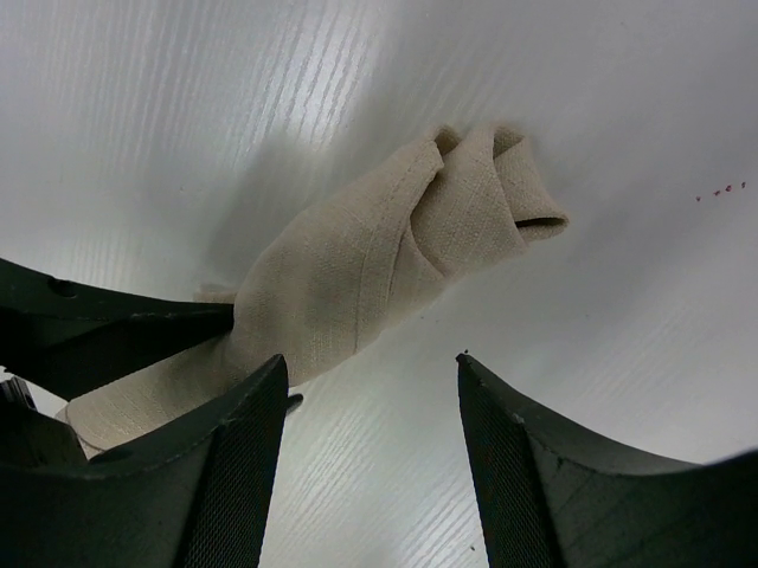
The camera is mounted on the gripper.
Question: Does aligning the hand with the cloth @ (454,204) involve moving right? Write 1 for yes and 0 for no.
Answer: 1

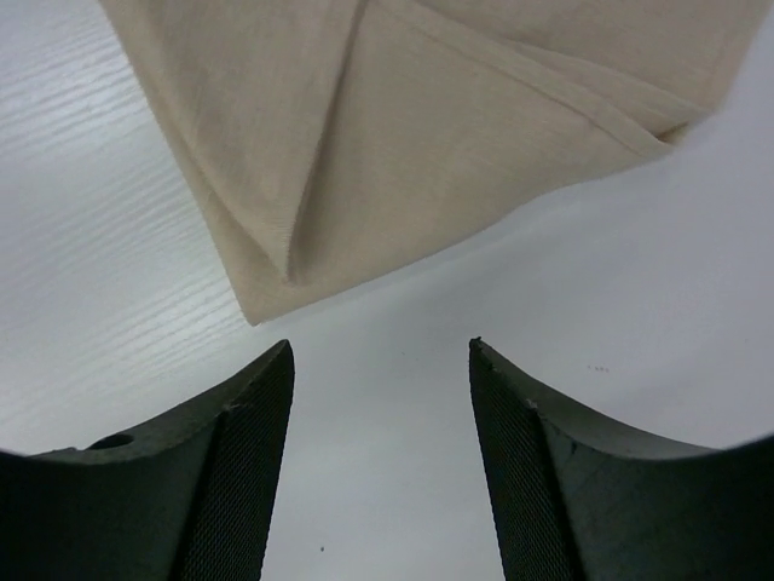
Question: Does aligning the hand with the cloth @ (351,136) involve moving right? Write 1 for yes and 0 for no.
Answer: 0

